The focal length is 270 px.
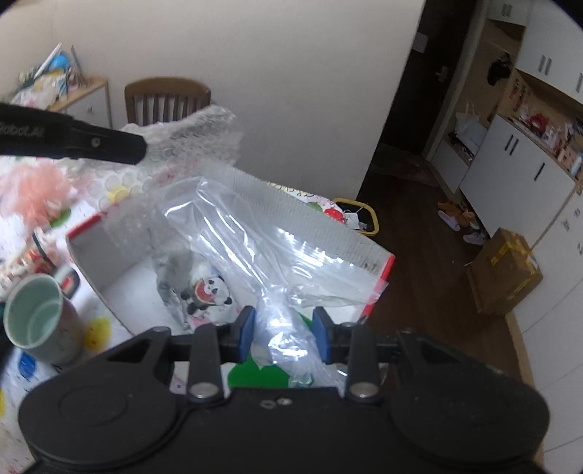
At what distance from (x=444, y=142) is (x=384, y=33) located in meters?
1.975

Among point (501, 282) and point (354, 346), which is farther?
point (501, 282)

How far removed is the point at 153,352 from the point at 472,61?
302.4 cm

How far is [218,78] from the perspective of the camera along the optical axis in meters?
0.919

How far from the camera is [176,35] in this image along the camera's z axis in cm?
76.8

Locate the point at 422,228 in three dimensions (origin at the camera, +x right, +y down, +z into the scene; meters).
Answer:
(0.978, -0.148, 1.774)

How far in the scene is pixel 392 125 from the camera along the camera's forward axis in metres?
2.419

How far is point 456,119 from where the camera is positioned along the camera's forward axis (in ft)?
6.818

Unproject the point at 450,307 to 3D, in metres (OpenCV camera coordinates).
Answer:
(0.938, 0.332, 1.322)

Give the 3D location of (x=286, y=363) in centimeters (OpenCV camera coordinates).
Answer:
(0.0, 6.6, 14.6)

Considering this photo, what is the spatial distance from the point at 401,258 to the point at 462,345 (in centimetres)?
63.7

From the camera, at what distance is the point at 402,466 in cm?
3.6

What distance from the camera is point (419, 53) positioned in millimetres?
1825

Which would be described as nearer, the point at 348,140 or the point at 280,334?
the point at 280,334

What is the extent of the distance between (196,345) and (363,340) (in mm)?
59

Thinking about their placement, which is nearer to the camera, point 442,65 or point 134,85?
point 134,85

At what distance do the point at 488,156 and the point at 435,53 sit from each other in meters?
1.163

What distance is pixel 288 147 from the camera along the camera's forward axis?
1145 mm

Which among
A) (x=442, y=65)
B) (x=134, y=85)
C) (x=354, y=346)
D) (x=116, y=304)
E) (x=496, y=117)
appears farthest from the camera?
(x=442, y=65)

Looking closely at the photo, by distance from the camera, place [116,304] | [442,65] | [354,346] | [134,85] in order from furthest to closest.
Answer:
1. [442,65]
2. [134,85]
3. [116,304]
4. [354,346]

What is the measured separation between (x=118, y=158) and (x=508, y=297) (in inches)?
69.18

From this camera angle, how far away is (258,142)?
1134mm

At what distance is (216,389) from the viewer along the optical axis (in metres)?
0.061
